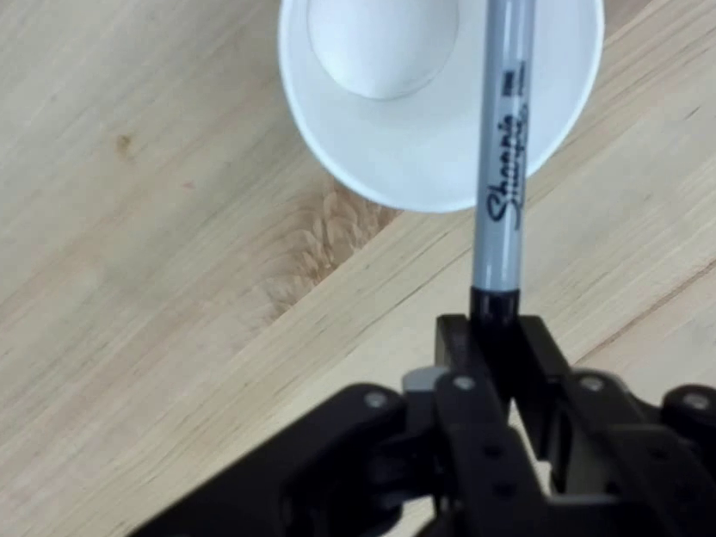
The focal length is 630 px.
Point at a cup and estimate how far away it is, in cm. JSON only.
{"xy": [417, 156], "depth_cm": 21.2}
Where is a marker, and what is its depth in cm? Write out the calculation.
Position in the image: (504, 172)
Endpoints: (479, 153), (527, 155)
Size in the image = √((527 - 479)² + (155 - 153)²) = 48 px
Real size ≈ 1.2 cm
Depth = focal length × real size / size in the image = 630 × 1.2 / 48 = 15.8 cm
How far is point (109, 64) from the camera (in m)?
0.26
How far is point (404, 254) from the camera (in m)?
0.32
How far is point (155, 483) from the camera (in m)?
0.36
